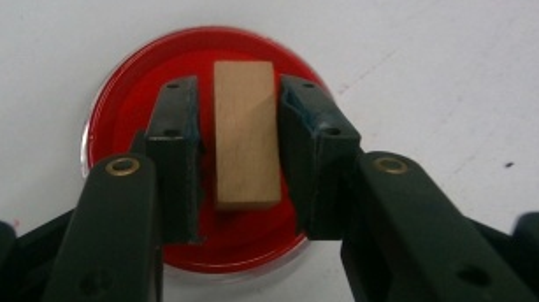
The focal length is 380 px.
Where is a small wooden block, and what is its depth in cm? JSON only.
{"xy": [246, 134], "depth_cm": 8.9}
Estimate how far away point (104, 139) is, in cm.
11.2
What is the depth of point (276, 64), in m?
0.123
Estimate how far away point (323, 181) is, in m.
0.074
